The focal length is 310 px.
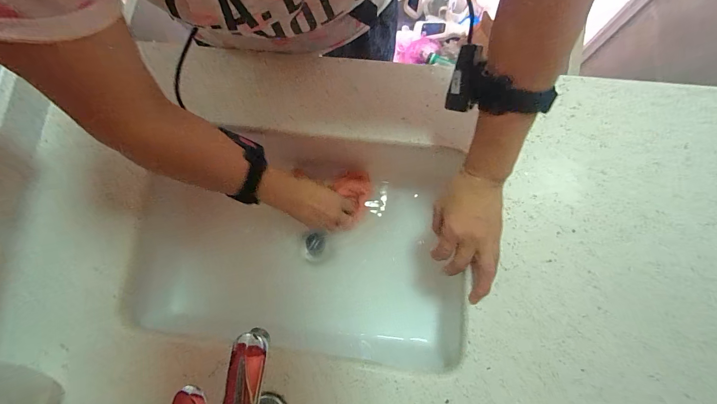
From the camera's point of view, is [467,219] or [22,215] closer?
[467,219]

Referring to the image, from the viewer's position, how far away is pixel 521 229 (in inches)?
16.25

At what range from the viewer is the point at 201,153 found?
13.34 inches

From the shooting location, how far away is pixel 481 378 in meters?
0.378

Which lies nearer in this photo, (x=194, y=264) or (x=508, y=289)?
(x=508, y=289)

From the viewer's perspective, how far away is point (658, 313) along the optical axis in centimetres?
38.7

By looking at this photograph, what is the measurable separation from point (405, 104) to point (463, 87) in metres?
0.116

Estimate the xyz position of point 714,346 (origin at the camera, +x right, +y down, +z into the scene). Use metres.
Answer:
(0.431, 0.175, 0.380)

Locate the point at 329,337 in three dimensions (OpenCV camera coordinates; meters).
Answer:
(-0.050, 0.233, 0.540)

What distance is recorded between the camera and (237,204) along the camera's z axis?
570 mm

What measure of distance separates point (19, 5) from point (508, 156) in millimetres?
403

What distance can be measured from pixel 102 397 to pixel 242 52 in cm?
49.5

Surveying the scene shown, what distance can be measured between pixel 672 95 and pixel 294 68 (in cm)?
54.6

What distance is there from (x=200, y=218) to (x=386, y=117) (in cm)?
36.2

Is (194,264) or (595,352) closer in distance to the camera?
(595,352)

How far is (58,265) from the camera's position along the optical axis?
0.442 metres

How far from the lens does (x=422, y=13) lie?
134.9 centimetres

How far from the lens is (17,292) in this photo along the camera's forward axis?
41.9 cm

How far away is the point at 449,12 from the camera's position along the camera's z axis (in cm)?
132.3

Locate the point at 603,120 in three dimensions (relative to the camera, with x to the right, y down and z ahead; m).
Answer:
(0.339, -0.112, 0.434)

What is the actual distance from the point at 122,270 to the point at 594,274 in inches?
24.63
